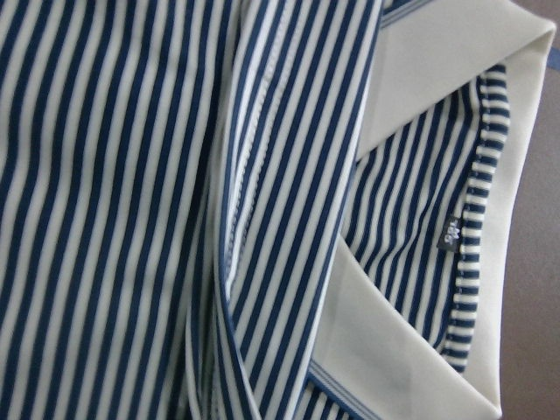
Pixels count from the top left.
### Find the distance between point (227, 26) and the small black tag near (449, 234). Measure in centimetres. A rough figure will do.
11 cm

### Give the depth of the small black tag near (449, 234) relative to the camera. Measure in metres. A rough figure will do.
0.16 m

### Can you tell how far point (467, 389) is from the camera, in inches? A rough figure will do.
6 in

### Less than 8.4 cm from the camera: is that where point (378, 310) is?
no

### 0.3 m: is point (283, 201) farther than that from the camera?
no

